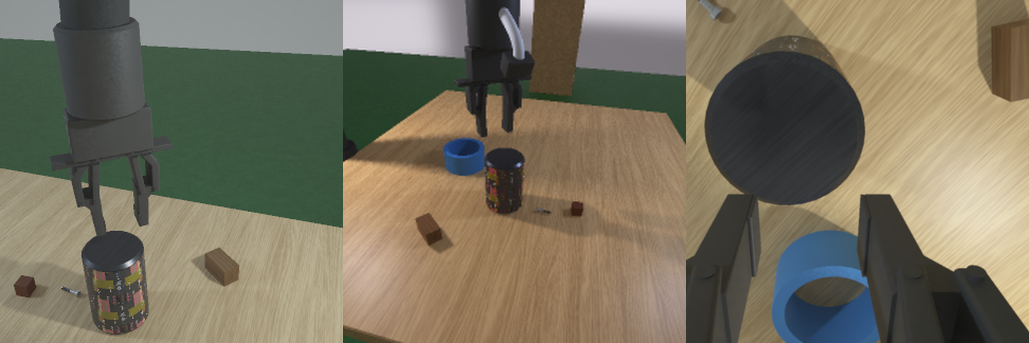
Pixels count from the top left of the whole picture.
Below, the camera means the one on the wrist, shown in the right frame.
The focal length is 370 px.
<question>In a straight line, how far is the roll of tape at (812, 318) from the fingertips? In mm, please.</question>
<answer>Looks like 230mm.</answer>
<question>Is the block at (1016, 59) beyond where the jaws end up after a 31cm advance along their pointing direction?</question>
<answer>No</answer>
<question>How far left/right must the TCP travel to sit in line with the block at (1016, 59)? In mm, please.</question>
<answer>Should be 132mm to the right.</answer>
